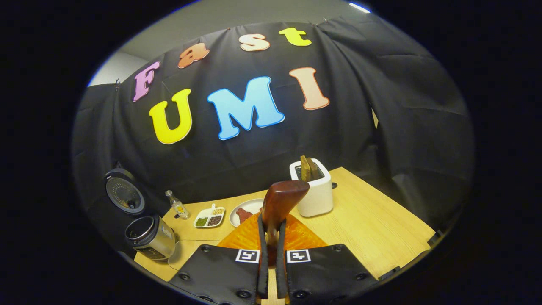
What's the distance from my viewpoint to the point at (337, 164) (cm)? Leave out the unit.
77.3
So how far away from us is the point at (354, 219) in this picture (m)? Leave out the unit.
0.327
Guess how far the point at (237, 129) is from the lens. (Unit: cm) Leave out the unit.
69.0
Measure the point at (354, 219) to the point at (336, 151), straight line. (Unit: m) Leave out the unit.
0.517
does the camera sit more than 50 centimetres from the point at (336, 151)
Yes
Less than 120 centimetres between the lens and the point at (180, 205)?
Yes
